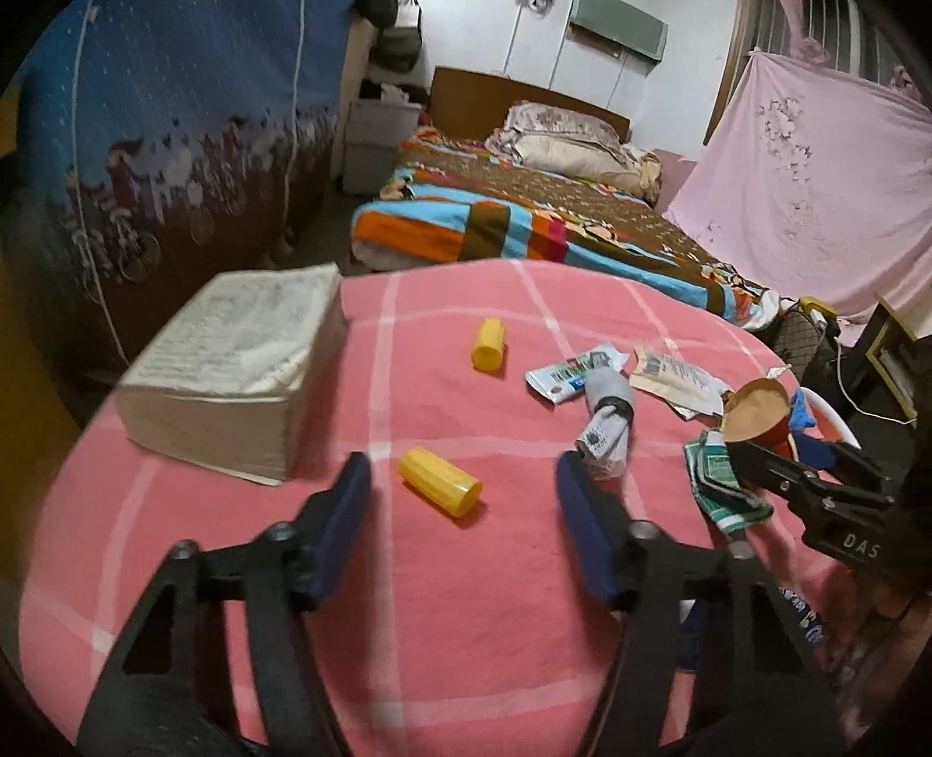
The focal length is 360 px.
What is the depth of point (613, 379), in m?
0.162
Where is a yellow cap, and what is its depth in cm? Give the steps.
Location: (441, 482)
Edge pixels: (427, 497), (450, 463)
Size in pixels = √((450 − 427)² + (497 − 463)²) = 41 px
Real size ≈ 1.5 cm
Distance = focal length × real size ÷ size in pixels = 360 × 1.5 ÷ 41 = 13.2 cm
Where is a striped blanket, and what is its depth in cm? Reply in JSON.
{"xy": [448, 185], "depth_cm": 83.8}
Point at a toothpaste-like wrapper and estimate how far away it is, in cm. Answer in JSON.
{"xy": [558, 382], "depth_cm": 17.7}
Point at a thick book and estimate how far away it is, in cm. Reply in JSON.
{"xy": [218, 392], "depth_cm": 10.8}
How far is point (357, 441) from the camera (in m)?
0.140
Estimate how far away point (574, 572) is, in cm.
10.9
